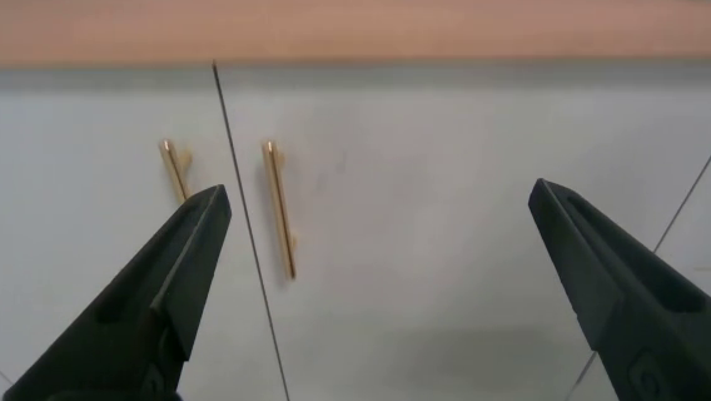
Estimate, in the real 3D scene, the distance from the surface at (x=691, y=100) to the surface at (x=563, y=124).
A) 9.1 cm
B) 4.2 cm
C) 19.7 cm
A
Estimate, in the real 3D scene, the distance from the surface at (x=80, y=168) to the surface at (x=439, y=181).
A) 18.0 cm
B) 30.4 cm
B
Estimate, in the real 3D scene, the distance from the surface at (x=582, y=109) to the surface at (x=558, y=82).
A) 1.7 cm
B) 3.2 cm
B
checking depth order, the surface at (x=439, y=181) or the surface at (x=558, y=82) nearer the camera?
A) the surface at (x=439, y=181)
B) the surface at (x=558, y=82)
B
